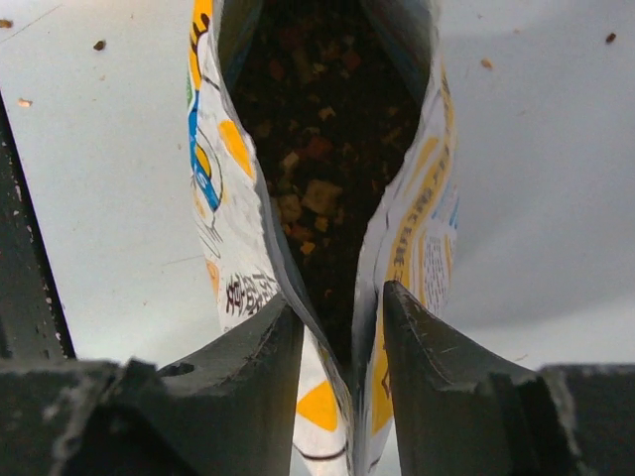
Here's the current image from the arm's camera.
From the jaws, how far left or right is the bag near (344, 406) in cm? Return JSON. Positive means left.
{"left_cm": -0.1}

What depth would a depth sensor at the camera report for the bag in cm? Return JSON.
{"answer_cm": 13.5}

